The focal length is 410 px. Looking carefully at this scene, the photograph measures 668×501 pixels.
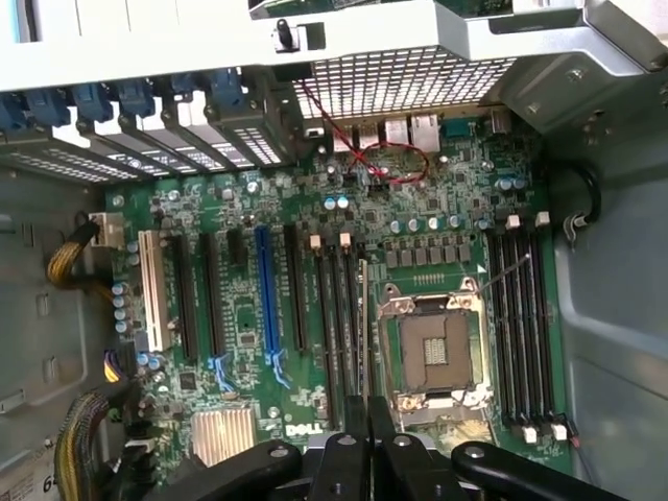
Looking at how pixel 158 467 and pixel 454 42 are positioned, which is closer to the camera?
pixel 454 42

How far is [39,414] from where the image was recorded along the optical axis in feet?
0.759

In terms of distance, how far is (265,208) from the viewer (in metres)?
0.300

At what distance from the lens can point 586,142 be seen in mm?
240

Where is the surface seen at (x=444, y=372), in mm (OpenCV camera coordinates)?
(80, 84, 295)

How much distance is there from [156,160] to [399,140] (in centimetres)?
15.4

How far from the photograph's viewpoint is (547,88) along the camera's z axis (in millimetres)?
202

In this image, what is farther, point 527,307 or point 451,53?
point 527,307

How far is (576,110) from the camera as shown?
20.5 centimetres

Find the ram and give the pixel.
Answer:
(363,313)

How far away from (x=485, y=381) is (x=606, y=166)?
0.531 feet

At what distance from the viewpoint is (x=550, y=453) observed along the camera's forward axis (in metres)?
0.294

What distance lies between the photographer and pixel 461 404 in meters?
0.291

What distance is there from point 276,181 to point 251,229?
0.039m

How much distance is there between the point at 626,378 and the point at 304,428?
0.681ft

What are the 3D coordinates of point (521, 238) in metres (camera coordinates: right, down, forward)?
(0.133, -0.012, 0.289)

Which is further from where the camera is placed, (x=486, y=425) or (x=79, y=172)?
(x=486, y=425)

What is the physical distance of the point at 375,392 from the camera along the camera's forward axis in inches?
11.56
